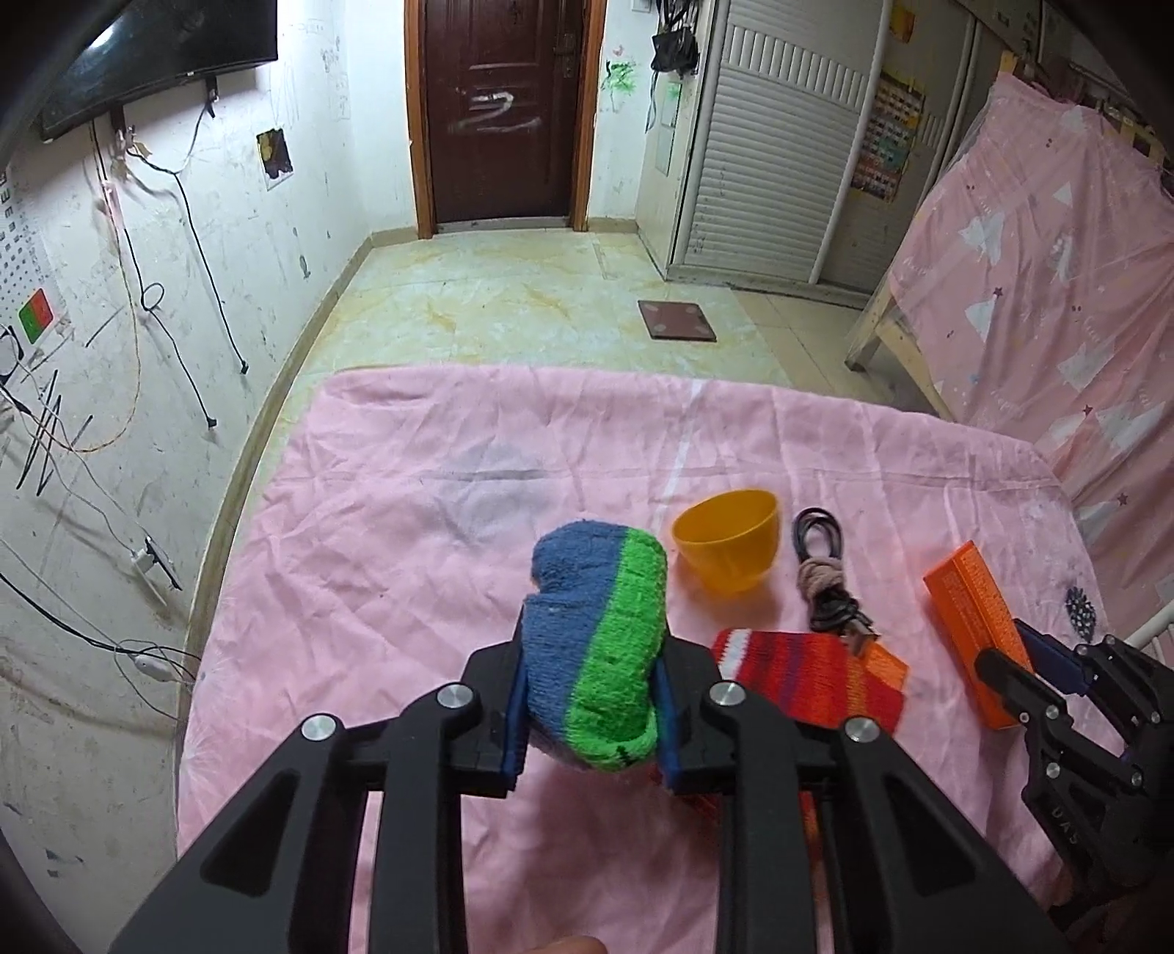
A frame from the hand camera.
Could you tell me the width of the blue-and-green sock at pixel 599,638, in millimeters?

about 30 mm

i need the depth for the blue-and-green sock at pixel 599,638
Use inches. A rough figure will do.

about 4 in

